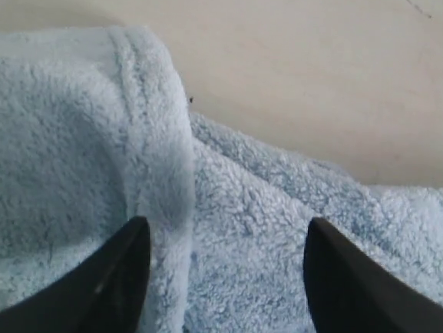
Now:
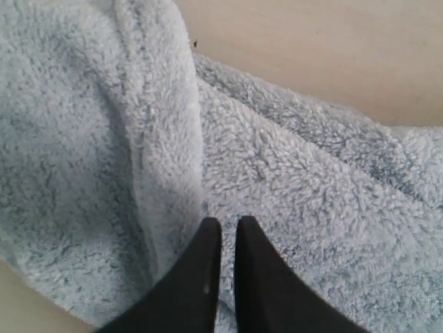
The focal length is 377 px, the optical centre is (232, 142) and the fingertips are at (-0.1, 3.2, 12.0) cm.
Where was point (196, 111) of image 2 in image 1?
[190, 170]
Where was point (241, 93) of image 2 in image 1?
[232, 150]
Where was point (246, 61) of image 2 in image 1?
[238, 117]
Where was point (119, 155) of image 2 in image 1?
[115, 210]
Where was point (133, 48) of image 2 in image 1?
[136, 113]
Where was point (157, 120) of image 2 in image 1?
[154, 179]
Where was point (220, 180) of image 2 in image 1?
[210, 234]
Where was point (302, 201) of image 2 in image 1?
[286, 255]
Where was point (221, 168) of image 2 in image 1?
[211, 222]
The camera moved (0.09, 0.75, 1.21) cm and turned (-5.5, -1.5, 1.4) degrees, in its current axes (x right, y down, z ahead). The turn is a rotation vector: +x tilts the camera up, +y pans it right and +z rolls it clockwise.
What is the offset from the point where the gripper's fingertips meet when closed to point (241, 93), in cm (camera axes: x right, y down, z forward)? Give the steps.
Match in image 1: (232, 150)
Lens distortion: small
Corrected for the turn = (232, 150) rotated by (5.5, 1.5, -1.4) degrees = (242, 114)
Parallax in y = 114 - 93 = 21 px
Pixels from centre = 114 - 142 = -28 px
Depth = (focal length * move down - pixels from centre * move ahead) / parallax = (377 * 0.75 - (-28) * 1.21) / 21 = (282.75 - (-33.88)) / 21 = 316.63 / 21 = 15.1 cm
Right of the camera = (x - centre x) * depth / focal length = (241 - 232) * 15.1 / 377 = 0.4 cm
Down from the camera = (y - centre y) * depth / focal length = (93 - 142) * 15.1 / 377 = -2.0 cm
Offset = (right, down, depth) - fingertips = (0.4, -2.0, 15.1) - (-0.1, 3.2, 12.0) = (0.5, -5.2, 3.1) cm
If I closed now, would that point be between the fingertips? no
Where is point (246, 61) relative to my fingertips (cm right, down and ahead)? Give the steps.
Match in image 1: (238, 117)
Lens distortion: small
Corrected for the turn = (238, 117) rotated by (5.5, 1.5, -1.4) degrees = (247, 80)
Parallax in y = 80 - 61 = 19 px
Pixels from centre = 80 - 142 = -62 px
Depth = (focal length * move down - pixels from centre * move ahead) / parallax = (377 * 0.75 - (-62) * 1.21) / 19 = (282.75 - (-75.02)) / 19 = 357.77 / 19 = 18.8 cm
Right of the camera = (x - centre x) * depth / focal length = (246 - 232) * 18.8 / 377 = 0.7 cm
Down from the camera = (y - centre y) * depth / focal length = (61 - 142) * 18.8 / 377 = -4.0 cm
Offset = (right, down, depth) - fingertips = (0.7, -4.0, 18.8) - (-0.1, 3.2, 12.0) = (0.8, -7.2, 6.8) cm
If I closed now, would that point be between the fingertips? no
